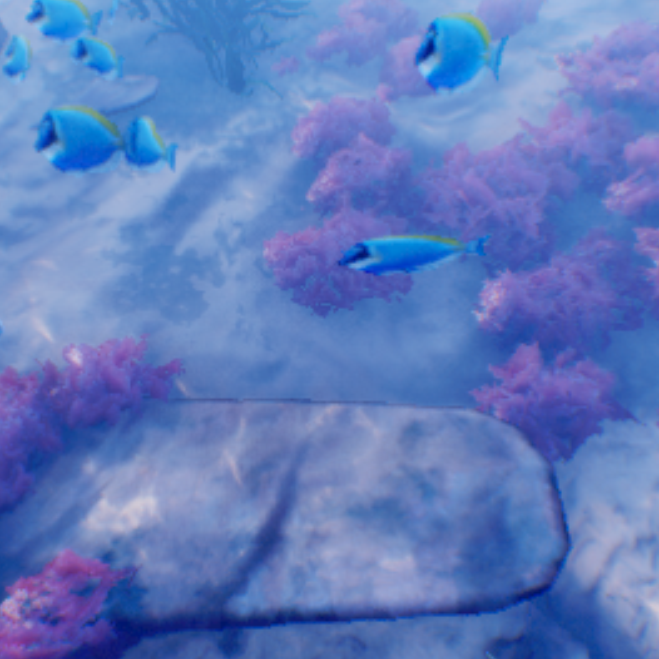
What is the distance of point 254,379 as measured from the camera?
8.24 m

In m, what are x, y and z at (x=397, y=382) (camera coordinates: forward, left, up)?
(8.58, -0.65, -0.53)

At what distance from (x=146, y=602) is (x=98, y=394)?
225 centimetres

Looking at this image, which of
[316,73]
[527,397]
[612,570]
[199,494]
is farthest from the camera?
[316,73]

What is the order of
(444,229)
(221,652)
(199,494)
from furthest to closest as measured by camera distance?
(444,229), (199,494), (221,652)

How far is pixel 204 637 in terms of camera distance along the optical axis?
5898 mm

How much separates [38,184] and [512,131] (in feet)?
20.7

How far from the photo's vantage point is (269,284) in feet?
29.6

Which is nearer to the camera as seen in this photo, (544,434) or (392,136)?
(544,434)

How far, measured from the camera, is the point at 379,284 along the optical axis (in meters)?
8.98

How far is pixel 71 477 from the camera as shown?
6769mm

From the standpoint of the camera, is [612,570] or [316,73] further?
[316,73]

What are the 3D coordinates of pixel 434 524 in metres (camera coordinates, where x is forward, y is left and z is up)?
(5.66, -0.68, -1.32)

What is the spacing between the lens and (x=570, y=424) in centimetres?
817

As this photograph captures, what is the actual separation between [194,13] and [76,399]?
715 cm

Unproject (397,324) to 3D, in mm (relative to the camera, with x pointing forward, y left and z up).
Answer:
(8976, -687, 74)

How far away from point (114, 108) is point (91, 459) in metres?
5.36

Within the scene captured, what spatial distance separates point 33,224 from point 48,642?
5.52m

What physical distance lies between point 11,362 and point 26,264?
58.1 inches

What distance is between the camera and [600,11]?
14551 millimetres

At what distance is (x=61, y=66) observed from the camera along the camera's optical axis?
36.5 ft

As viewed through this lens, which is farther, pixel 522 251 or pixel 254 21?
pixel 254 21

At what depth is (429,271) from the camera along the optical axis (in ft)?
31.0
